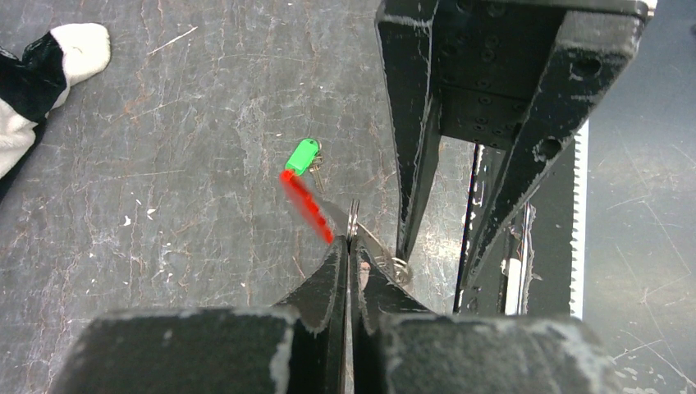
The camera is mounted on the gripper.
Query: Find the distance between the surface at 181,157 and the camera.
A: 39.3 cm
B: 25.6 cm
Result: A
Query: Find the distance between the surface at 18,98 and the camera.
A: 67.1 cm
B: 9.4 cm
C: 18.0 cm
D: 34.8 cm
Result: D
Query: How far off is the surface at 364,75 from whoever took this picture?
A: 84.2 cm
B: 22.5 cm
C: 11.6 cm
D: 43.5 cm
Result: D
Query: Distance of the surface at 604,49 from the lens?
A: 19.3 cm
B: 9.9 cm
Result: B
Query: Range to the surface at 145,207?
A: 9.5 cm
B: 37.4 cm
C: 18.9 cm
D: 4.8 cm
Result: B
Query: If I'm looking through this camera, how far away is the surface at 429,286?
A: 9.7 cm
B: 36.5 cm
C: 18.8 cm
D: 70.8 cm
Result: B
